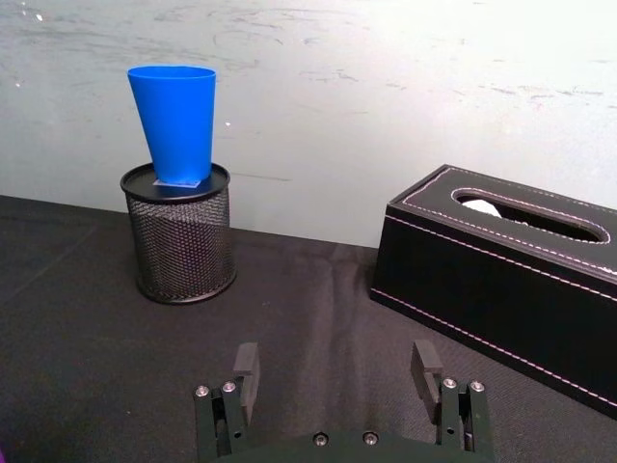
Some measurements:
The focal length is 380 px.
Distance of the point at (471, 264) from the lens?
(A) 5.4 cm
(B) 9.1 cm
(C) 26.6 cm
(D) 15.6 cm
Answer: C
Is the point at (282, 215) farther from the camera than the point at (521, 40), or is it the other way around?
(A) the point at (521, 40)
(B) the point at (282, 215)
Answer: B
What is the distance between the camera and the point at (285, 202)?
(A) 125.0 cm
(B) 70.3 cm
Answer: B
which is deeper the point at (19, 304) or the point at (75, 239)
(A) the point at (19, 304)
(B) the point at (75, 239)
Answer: B
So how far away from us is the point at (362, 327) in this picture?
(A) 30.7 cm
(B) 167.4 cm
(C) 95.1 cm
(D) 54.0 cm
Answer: A
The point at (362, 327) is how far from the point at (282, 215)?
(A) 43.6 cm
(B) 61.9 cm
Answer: A
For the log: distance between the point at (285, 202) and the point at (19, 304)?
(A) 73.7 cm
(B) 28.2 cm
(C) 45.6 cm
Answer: C
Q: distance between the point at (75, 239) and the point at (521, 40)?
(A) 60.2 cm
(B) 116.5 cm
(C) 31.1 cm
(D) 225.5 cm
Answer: A
